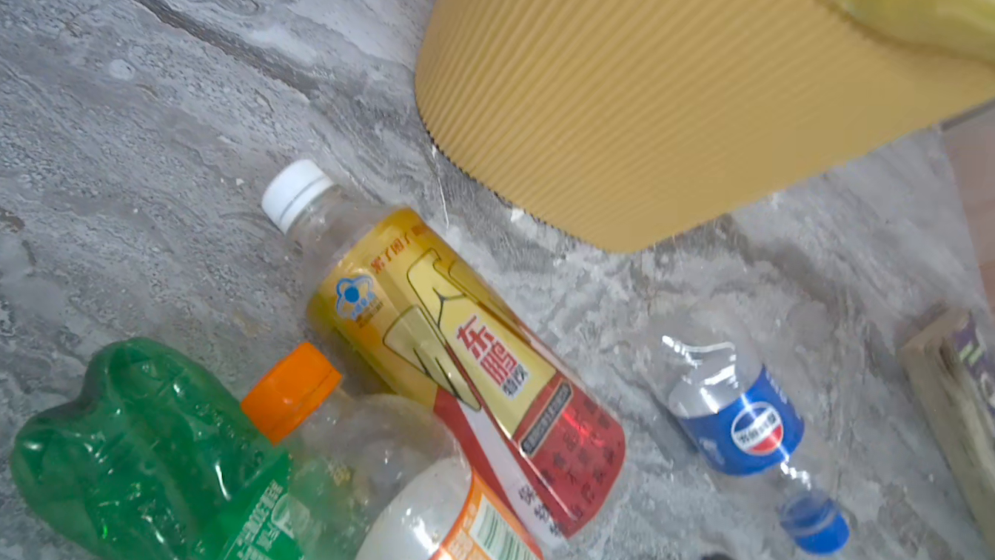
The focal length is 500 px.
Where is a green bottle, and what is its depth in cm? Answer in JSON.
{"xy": [146, 467], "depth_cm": 15.7}
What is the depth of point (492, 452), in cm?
19.2
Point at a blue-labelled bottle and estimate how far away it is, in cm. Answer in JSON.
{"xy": [708, 377], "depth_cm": 27.0}
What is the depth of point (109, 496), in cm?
15.0
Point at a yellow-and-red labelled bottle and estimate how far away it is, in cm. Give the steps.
Pixel: (417, 312)
Edges: (278, 176), (603, 503)
Apparent size = √((603 - 278)² + (503 - 176)²) = 461 px
Physical size ≈ 18.1 cm
Distance = focal length × physical size / apparent size = 500 × 18.1 / 461 = 19.6 cm
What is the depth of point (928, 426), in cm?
44.2
